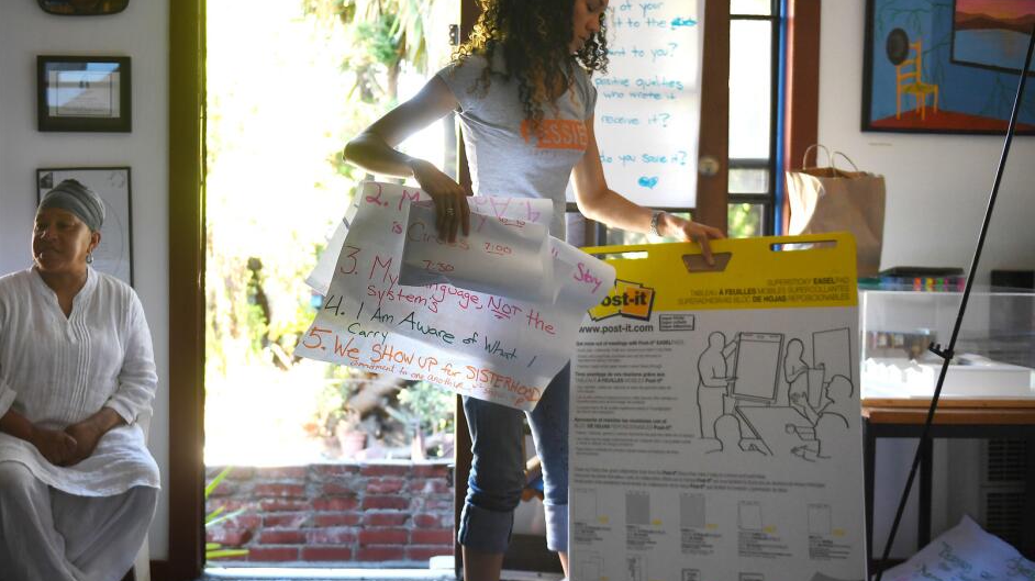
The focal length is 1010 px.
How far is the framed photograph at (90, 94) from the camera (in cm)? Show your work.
Opposite edges: (36, 93), (131, 93)
True size: about 29.9 cm
Apparent size = 131 - 36 = 95 px
Distance from the camera = focal length * true size / apparent size = 1010 * 29.9 / 95 = 317.9 cm
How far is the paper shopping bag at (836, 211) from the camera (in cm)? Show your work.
Opposite edges: (814, 144), (873, 276)
True size: about 42.7 cm
Apparent size = sqrt((873 - 814)^2 + (276 - 144)^2) = 145 px
Distance from the camera = focal length * true size / apparent size = 1010 * 42.7 / 145 = 297.4 cm
